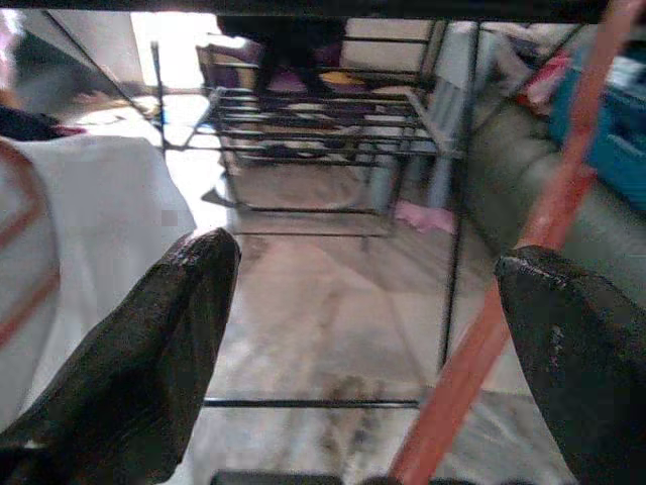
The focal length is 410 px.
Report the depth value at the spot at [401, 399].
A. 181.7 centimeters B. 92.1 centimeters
B

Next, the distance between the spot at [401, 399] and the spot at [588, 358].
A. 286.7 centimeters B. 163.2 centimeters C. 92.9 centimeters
C

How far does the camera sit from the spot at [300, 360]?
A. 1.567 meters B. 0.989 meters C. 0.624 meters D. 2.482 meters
B

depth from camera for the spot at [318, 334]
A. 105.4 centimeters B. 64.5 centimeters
A

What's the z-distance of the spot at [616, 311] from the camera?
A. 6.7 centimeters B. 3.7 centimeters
A

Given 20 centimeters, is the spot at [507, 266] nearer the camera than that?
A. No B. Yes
B

